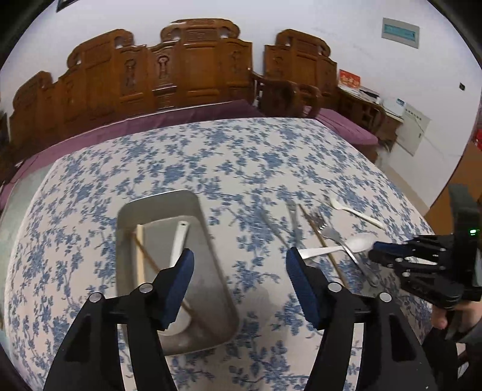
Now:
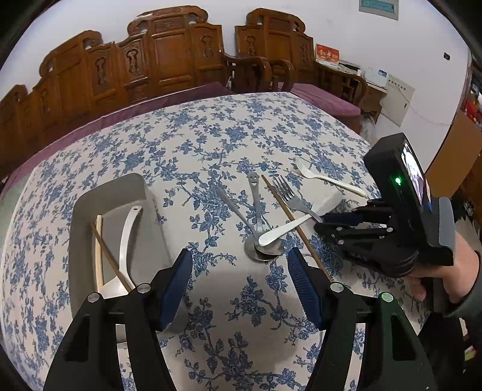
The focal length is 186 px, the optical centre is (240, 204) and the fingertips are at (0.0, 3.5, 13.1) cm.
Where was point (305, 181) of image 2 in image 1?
[335, 212]
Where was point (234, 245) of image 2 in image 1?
[277, 266]
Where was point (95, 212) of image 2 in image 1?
[138, 221]
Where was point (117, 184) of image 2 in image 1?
[169, 198]
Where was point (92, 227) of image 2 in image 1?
[132, 236]
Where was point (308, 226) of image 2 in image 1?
[340, 254]
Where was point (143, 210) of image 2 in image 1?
[191, 226]
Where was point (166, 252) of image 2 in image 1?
[215, 269]
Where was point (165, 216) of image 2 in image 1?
[212, 234]
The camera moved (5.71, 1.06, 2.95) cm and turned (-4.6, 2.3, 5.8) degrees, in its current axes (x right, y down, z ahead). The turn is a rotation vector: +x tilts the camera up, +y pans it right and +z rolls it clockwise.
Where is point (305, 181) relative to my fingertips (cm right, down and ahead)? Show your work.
In image 1: (335, 212)
Lens distortion: too large to triangulate
Depth by eye ~ 30.3 cm
Right of the camera ~ 11.2 cm
Down from the camera ~ -4.0 cm
From the fingertips = (right, down, depth) - fingertips = (11.2, -4.0, 30.3) - (0.0, 3.5, 13.1) = (11.2, -7.5, 17.2) cm
Between the fingers? no
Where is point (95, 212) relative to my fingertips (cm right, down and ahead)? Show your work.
In image 1: (138, 221)
Lens distortion: too large to triangulate
Depth by eye ~ 22.4 cm
Right of the camera ~ -22.6 cm
Down from the camera ~ 1.2 cm
From the fingertips = (right, down, depth) - fingertips = (-22.6, 1.2, 22.4) - (0.0, 3.5, 13.1) = (-22.6, -2.3, 9.3) cm
Between the fingers? no
